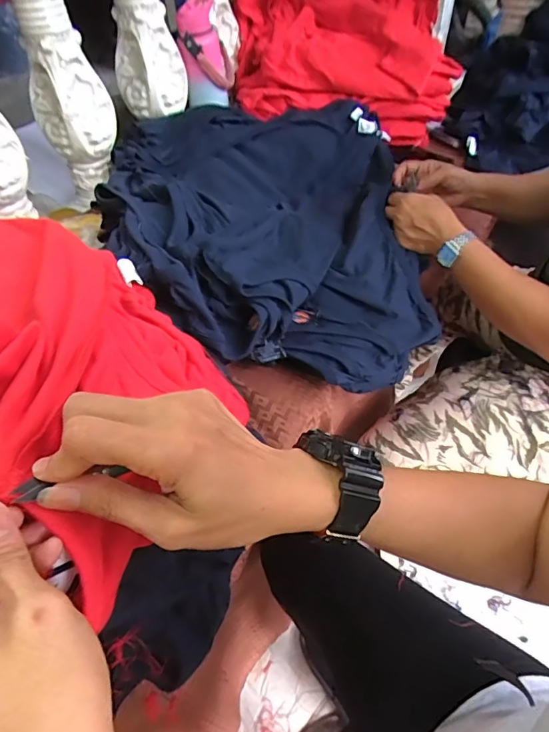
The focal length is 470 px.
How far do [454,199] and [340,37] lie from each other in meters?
0.577

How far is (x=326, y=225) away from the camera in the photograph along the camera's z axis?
2.219 feet

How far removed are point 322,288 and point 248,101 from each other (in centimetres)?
63.0

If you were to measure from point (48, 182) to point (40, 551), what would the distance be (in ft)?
3.549

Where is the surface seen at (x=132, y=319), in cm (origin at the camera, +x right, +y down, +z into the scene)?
(-12.3, -4.1, 40.4)

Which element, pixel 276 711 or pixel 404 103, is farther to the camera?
pixel 404 103

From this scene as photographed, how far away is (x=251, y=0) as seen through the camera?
1.072 metres

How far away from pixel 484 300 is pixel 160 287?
0.425m

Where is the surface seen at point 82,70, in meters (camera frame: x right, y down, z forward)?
(-0.338, -0.522, 0.822)

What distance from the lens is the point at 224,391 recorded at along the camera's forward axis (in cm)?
41.4

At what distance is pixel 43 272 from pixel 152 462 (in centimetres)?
23.0

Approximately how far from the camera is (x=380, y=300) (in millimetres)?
603

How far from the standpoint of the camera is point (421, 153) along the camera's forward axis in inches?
42.14

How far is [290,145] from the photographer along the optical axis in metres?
0.925

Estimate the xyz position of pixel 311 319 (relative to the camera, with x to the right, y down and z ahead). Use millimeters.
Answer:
(49, -62, 618)

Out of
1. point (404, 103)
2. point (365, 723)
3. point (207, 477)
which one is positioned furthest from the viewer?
point (404, 103)

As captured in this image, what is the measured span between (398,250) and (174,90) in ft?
2.170

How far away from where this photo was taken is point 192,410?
24.8 cm

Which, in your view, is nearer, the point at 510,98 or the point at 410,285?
the point at 410,285

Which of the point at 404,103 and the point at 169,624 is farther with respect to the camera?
the point at 404,103

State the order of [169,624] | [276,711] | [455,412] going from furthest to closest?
[276,711] → [455,412] → [169,624]

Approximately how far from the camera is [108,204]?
0.655 m

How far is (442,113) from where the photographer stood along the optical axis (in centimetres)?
105.2
